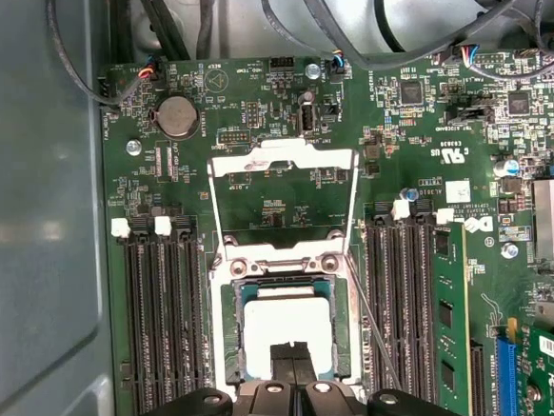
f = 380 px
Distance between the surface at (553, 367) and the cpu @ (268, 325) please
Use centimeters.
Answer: 12.8 centimeters
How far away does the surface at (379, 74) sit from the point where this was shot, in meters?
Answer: 0.199 meters
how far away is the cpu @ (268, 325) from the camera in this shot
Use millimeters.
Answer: 188 millimeters
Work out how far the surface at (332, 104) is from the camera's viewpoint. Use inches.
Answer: 7.4 inches
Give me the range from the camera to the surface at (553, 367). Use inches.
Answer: 6.6 inches
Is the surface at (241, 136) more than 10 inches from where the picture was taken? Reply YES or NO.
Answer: NO
